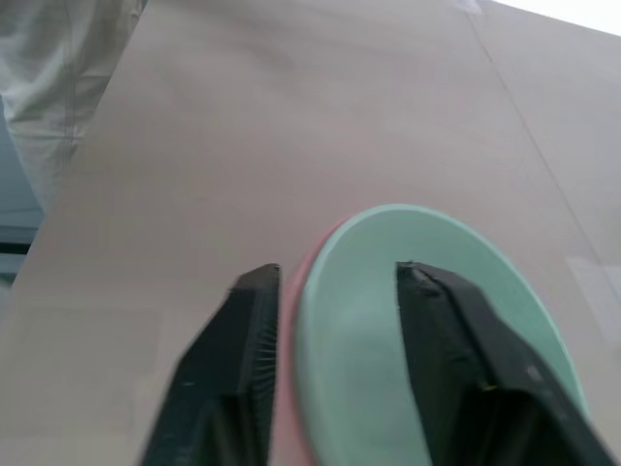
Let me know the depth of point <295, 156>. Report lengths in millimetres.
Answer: 274
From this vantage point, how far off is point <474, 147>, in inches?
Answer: 13.7
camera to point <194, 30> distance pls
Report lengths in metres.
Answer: 0.325
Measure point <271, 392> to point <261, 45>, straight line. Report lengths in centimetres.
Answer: 33.3
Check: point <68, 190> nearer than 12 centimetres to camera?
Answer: No.
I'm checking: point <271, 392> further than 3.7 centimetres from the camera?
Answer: Yes.
